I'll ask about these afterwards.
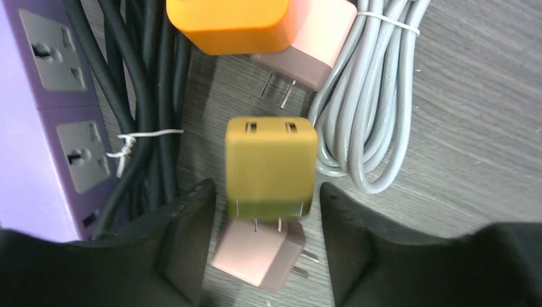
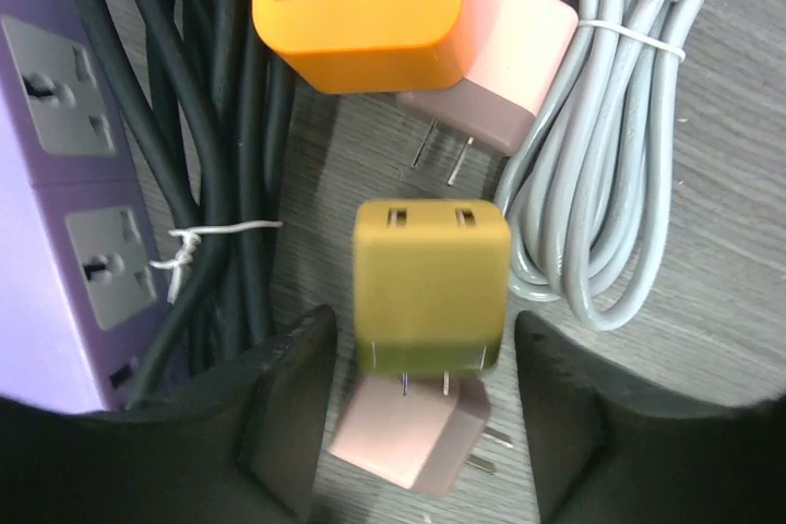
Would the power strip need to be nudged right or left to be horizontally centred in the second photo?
Right
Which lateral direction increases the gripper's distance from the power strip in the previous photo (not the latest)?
Right
